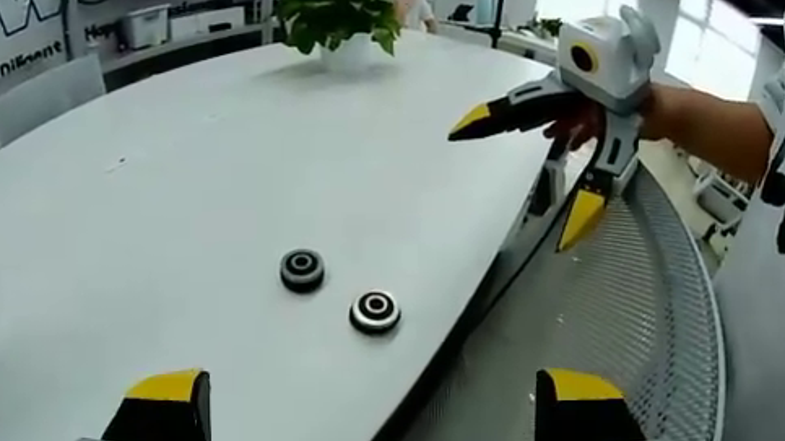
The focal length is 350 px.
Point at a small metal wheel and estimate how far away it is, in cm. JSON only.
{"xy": [301, 267], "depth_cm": 31.4}
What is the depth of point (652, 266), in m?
0.171
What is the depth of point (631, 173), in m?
0.221
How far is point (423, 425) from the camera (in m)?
0.243
